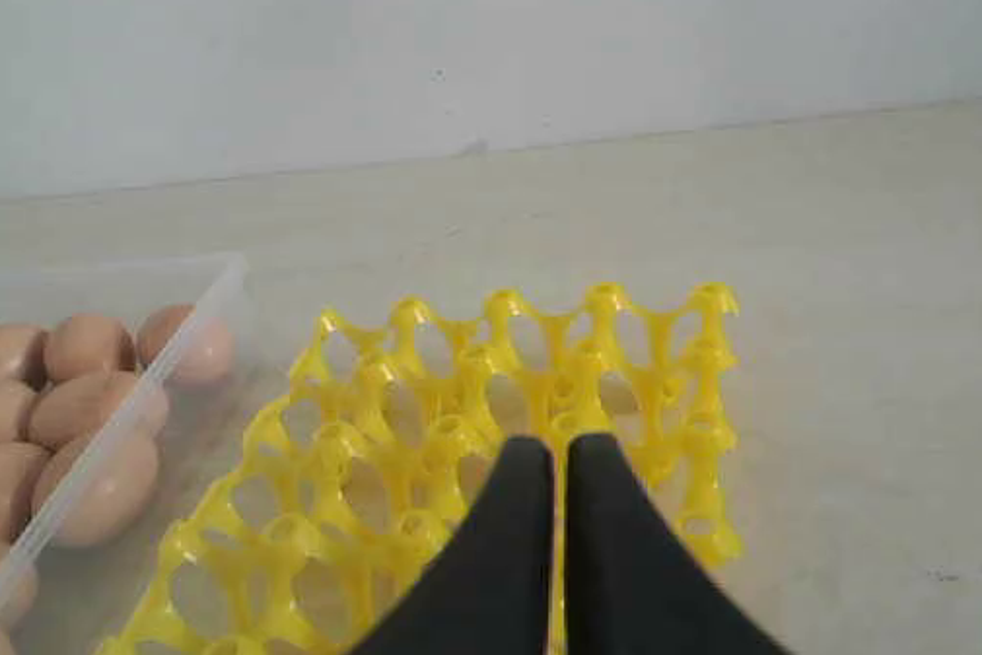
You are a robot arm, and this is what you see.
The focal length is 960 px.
How far ahead of the fingertips, along the gripper's axis, is the smooth orange-brown oval egg @ (x=88, y=343)? [cm]
Answer: The smooth orange-brown oval egg @ (x=88, y=343) is 34.9 centimeters ahead.
Operator question: is the smooth orange-brown oval egg @ (x=88, y=343) on the right of the gripper?
Answer: No
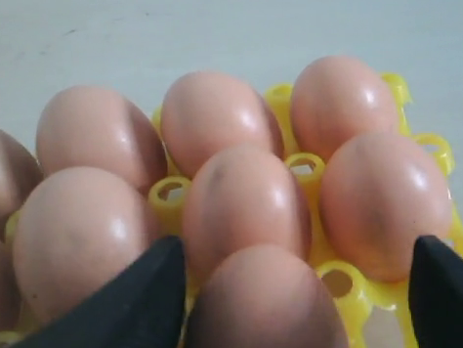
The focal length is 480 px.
How far ahead of the fingertips, along the gripper's axis, is the smooth orange-brown oval egg @ (x=341, y=99)? [cm]
Answer: The smooth orange-brown oval egg @ (x=341, y=99) is 6.6 centimeters ahead.
Operator question: is the smooth orange-brown oval egg @ (x=341, y=99) on the right of the gripper?
Answer: Yes
